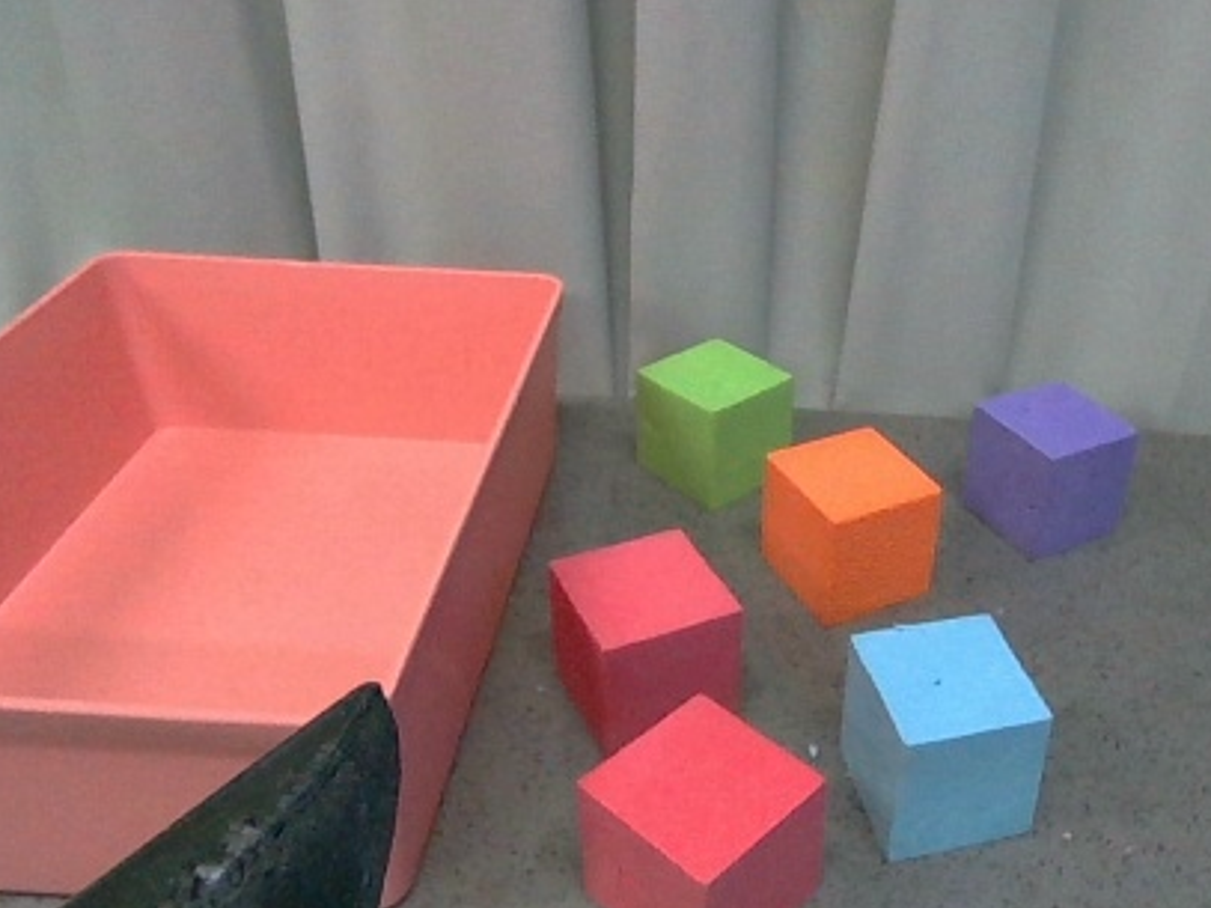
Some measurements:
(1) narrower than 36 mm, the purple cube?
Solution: No
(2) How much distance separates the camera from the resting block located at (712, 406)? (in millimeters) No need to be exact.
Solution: 599
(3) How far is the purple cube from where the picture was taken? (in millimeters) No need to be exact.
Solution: 572
